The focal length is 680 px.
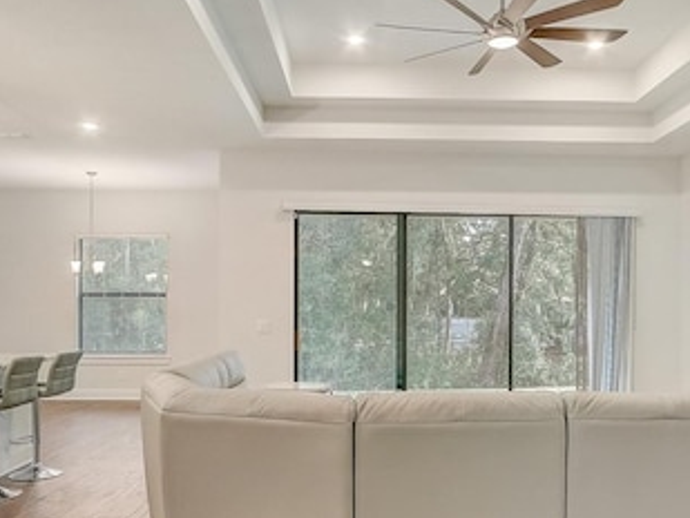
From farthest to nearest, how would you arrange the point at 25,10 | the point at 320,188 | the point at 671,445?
the point at 320,188 → the point at 25,10 → the point at 671,445

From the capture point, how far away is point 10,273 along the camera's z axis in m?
9.48

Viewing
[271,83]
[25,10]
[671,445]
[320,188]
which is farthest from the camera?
[320,188]

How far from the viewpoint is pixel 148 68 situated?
4.62m

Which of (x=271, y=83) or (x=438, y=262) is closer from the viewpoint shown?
(x=271, y=83)

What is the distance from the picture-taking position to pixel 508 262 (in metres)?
6.75

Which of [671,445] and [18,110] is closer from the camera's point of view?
[671,445]

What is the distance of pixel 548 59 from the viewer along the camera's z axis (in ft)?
14.2

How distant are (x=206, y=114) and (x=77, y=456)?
119 inches

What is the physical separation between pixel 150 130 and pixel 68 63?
1.73 metres

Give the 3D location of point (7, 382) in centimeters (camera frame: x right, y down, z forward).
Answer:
(-219, 83, 457)

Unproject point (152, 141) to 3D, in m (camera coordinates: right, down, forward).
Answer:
(-1.81, -1.09, 6.76)

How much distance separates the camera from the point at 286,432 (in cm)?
245

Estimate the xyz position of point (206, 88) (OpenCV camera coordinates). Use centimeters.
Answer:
(-95, -117, 495)

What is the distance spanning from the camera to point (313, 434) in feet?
7.92

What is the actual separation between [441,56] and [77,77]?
280 cm

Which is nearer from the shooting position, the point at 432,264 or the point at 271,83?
the point at 271,83

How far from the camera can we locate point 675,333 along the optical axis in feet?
21.7

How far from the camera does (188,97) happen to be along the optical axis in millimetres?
5185

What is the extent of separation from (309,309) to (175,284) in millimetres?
3427

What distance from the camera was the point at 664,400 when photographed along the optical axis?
242 cm

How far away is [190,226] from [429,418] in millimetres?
7583

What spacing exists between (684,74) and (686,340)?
8.80 feet
